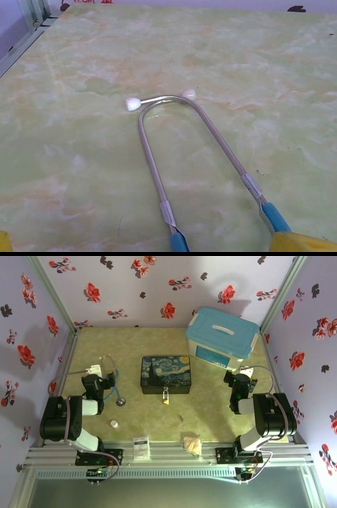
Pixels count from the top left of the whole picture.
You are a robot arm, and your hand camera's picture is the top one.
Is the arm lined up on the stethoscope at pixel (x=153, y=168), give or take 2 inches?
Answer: yes
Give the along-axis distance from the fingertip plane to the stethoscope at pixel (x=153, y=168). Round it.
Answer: 4 inches
